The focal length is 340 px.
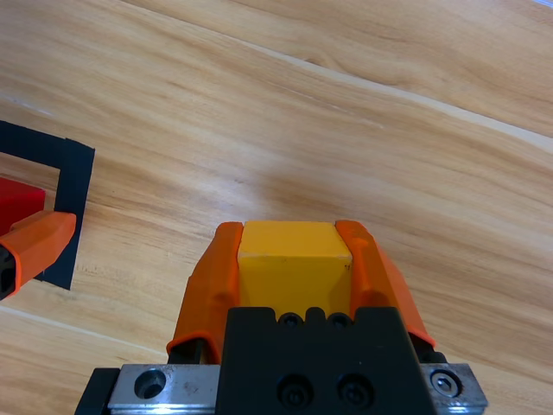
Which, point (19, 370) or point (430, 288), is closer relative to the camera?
point (430, 288)

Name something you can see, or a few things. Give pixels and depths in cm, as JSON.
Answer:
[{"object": "yellow cube", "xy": [292, 264], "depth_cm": 11.6}]

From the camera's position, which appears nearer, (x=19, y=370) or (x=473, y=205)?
(x=473, y=205)

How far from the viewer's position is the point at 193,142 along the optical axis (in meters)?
0.21

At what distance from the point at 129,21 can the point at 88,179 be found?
3.91 inches

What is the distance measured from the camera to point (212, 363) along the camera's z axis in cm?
9.2

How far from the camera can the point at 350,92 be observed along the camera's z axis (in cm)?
20.0

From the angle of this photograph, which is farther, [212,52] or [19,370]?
[19,370]

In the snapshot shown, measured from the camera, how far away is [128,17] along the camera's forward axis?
195 millimetres

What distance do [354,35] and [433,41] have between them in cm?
4.5

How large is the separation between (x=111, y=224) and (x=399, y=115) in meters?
0.20

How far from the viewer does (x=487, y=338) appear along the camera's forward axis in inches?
9.28

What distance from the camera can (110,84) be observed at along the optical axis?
20.4 centimetres

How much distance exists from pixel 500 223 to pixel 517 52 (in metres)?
0.10

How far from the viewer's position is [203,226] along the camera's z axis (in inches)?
8.78

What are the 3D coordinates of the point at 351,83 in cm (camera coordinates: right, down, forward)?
(4.4, -7.7, 19.9)

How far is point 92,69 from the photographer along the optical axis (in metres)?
0.20

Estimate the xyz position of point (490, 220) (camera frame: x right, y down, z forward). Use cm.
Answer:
(13.8, 0.3, 21.6)
